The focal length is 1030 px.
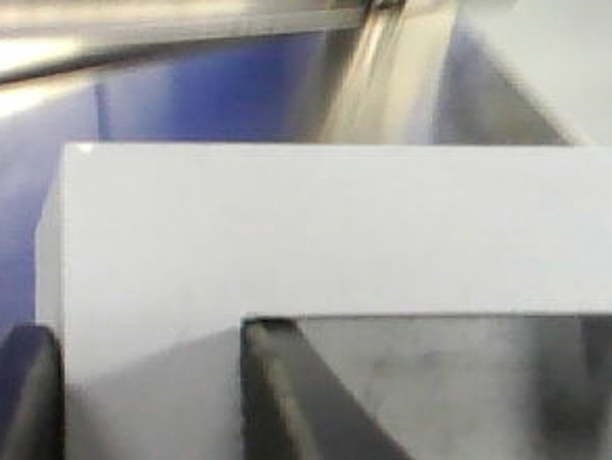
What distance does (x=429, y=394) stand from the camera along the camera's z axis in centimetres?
14.6

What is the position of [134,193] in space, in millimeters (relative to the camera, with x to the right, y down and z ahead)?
(-21, -4, 128)

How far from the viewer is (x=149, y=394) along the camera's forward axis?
0.396 ft

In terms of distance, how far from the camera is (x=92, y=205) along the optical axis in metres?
0.126

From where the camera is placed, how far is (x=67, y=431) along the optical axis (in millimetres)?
118

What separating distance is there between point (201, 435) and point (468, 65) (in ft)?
1.638

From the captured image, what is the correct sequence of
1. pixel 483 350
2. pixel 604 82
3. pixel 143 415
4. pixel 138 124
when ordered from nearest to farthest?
pixel 143 415, pixel 483 350, pixel 138 124, pixel 604 82

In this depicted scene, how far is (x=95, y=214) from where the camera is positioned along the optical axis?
0.126 meters

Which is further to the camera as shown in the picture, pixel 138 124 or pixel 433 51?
pixel 433 51

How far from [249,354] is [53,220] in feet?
0.115

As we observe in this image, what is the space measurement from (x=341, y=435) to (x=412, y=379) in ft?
0.172

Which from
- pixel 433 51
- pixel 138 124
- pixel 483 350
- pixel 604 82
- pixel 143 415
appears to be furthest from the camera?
pixel 604 82

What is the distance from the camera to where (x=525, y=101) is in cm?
58.8

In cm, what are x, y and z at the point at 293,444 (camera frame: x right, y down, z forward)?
(-0.1, 1.9, 9.5)

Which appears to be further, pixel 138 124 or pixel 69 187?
pixel 138 124

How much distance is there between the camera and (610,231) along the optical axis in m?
0.141

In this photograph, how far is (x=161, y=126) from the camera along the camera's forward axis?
501 millimetres

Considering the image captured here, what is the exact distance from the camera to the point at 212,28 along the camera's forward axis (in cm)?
55.6

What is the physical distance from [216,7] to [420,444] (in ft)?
1.478

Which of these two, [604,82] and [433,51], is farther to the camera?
[604,82]

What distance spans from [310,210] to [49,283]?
36mm

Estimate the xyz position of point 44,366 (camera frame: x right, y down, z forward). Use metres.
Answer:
(-0.026, 0.014, 0.103)

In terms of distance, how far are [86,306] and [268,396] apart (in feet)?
0.094
